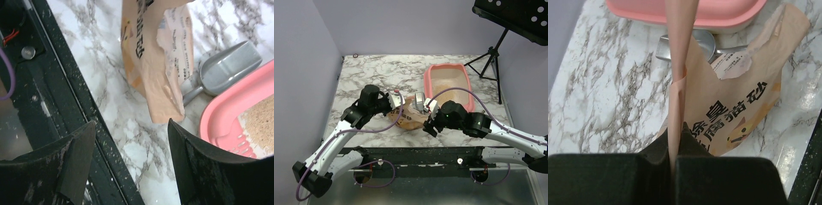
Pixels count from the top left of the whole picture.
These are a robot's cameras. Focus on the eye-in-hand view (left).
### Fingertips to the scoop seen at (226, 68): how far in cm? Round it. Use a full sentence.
From the end effector fingertips to the scoop seen at (226, 68) it is 30 cm.

